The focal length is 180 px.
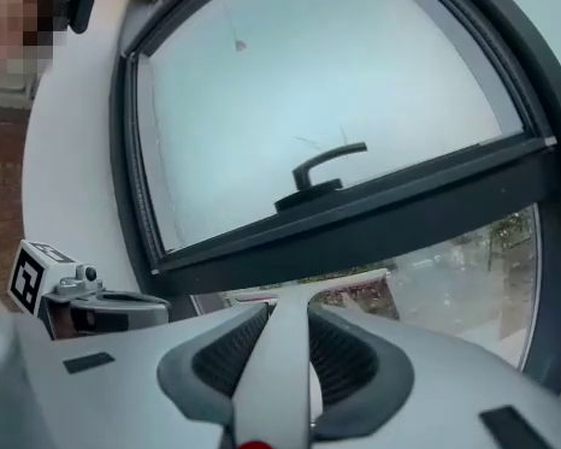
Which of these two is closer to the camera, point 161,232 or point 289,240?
point 289,240

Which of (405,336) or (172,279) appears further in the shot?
(172,279)

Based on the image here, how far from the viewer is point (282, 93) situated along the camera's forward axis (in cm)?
28.7

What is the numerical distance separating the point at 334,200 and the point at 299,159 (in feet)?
0.329

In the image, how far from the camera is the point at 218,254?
322 mm

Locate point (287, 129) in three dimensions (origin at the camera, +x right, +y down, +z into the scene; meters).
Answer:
(0.011, -0.167, 0.295)

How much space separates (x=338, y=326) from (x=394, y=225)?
7.69 inches

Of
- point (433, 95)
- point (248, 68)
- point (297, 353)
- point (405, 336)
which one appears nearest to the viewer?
point (405, 336)

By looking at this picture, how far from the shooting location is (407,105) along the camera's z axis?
214 mm

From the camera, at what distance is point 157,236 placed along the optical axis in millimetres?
406

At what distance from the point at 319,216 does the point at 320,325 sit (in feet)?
0.583

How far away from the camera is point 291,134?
29.4 cm

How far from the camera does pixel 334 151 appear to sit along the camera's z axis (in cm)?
26.1

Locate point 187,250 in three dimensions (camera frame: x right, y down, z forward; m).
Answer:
(-0.196, 0.057, 0.363)

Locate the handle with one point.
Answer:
(283,385)

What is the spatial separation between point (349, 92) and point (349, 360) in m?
0.341

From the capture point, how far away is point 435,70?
18.0cm

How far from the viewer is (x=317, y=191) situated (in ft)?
0.885
